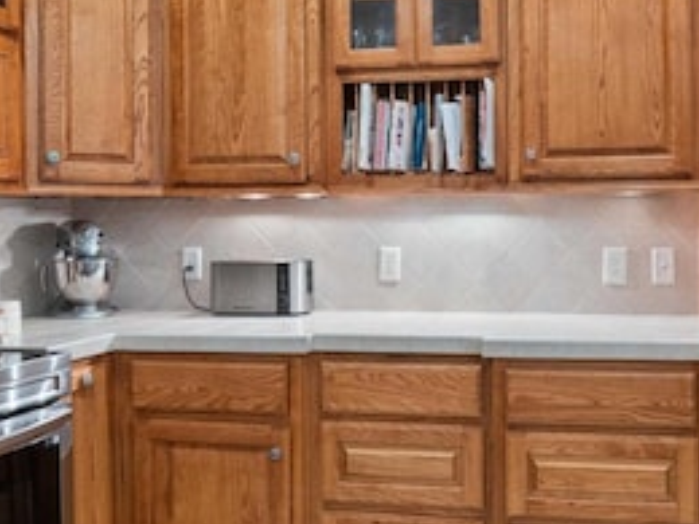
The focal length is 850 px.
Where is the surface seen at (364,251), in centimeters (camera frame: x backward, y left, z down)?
(-310, -7, -4)

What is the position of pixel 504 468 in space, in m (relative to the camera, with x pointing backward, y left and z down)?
(-2.32, -0.43, 0.56)

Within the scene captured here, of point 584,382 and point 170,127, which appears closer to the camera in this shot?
point 584,382

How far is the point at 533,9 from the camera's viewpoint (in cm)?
248

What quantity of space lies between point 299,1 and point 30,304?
1447 millimetres

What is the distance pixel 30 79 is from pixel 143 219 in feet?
2.31

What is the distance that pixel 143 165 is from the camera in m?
2.93

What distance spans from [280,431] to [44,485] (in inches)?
23.6

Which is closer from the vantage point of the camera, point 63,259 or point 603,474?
point 603,474

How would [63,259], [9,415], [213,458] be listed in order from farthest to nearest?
1. [63,259]
2. [213,458]
3. [9,415]

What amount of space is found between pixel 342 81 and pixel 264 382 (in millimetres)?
988

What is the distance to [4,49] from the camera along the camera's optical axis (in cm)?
274

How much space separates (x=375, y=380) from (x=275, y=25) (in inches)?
46.8

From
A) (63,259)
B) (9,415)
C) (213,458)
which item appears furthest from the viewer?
(63,259)

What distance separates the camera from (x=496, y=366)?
2316 mm

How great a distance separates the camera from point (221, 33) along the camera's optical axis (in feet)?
9.38

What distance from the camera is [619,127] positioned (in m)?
2.42

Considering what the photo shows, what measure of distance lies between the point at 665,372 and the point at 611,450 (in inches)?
10.1

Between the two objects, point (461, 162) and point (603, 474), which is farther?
point (461, 162)

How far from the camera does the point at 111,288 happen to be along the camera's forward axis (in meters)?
3.27

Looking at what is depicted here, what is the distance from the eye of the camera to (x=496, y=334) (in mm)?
2356

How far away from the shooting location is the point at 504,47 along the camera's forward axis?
8.44ft

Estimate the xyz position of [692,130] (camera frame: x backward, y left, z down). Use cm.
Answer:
(-234, -100, -39)
